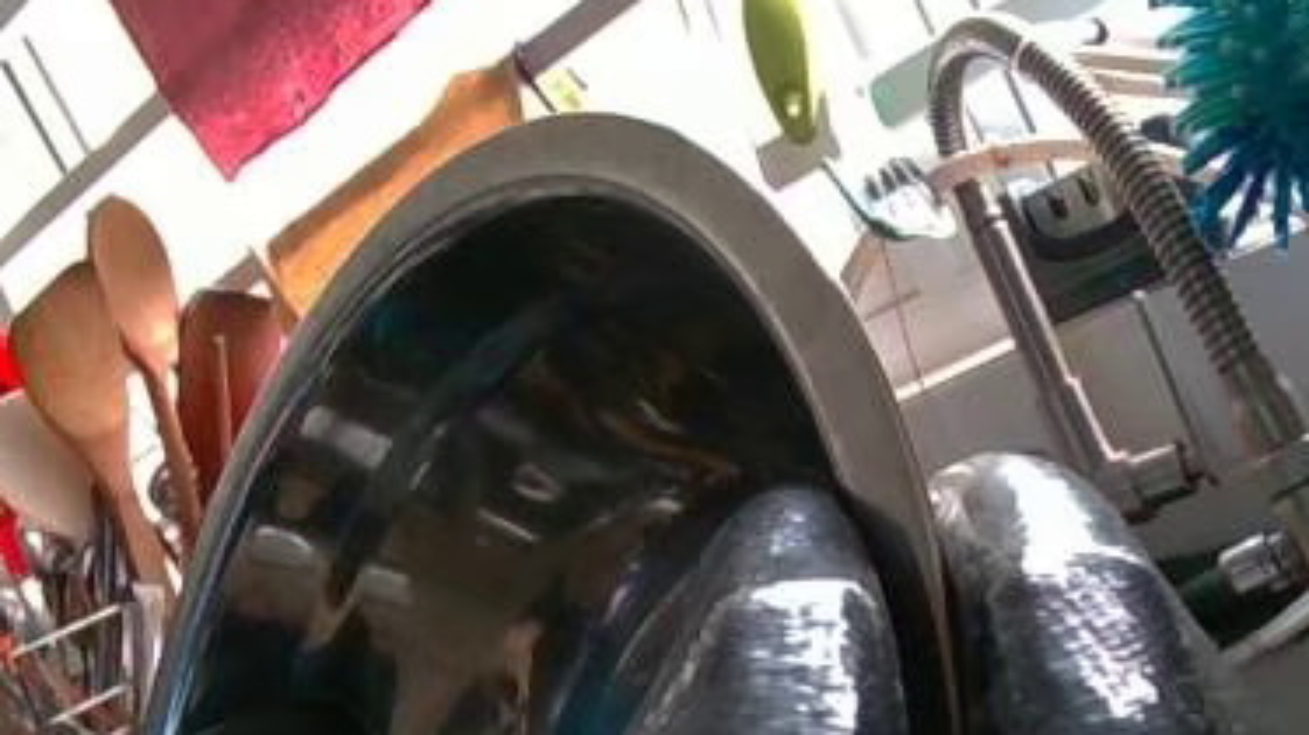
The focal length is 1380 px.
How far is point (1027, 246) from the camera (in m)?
0.531
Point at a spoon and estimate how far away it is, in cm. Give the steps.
Pixel: (64, 344)
Endpoints: (46, 289), (151, 582)
Size in the image = √((151 - 46)² + (582 - 289)²) = 311 px
True size ≈ 16.6 cm
Distance from the camera = focal length × true size / size in the image = 1380 × 16.6 / 311 = 73.7 cm
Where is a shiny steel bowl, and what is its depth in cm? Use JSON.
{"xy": [579, 348], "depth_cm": 16.2}
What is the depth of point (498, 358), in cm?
16.8
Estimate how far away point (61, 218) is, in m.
0.884
